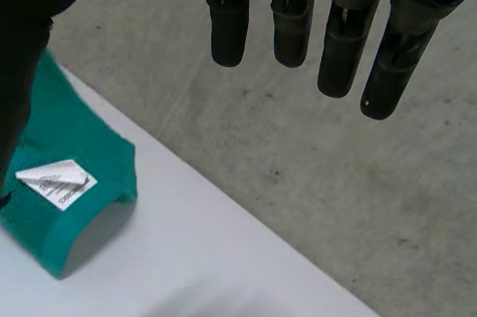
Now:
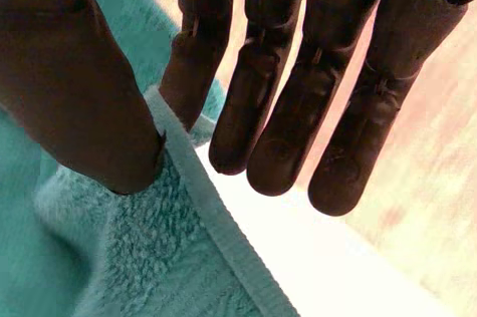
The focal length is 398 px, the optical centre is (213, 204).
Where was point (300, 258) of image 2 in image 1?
[170, 214]
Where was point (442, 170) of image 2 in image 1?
[321, 121]
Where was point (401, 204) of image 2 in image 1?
[282, 159]
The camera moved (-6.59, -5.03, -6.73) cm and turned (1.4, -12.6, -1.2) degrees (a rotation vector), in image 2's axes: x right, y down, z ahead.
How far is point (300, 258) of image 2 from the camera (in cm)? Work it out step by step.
In image 1: (170, 214)
Lens distortion: small
Corrected for the turn = (170, 214) rotated by (-1.4, 12.6, 1.2) degrees = (258, 224)
Shift in x = 258 - 300 = -42 px
Pixels from centre = 258 - 213 = 45 px
Depth = (focal length * move right - pixels from centre * move ahead) / shift = (398 * (-6.59) - 45 * (-6.73)) / (-42) = (-2622.82 - (-302.85)) / (-42) = -2319.97 / (-42) = 55.2 cm
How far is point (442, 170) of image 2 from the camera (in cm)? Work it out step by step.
In image 1: (321, 121)
Lens distortion: small
Corrected for the turn = (321, 121) rotated by (-1.4, 12.6, 1.2) degrees = (424, 128)
Shift in y = 128 - 170 = -42 px
Pixels from centre = 128 - 204 = -76 px
Depth = (focal length * move down - pixels from centre * move ahead) / shift = (398 * (-5.03) - (-76) * (-6.73)) / (-42) = (-2001.94 - 511.48) / (-42) = -2513.42 / (-42) = 59.8 cm
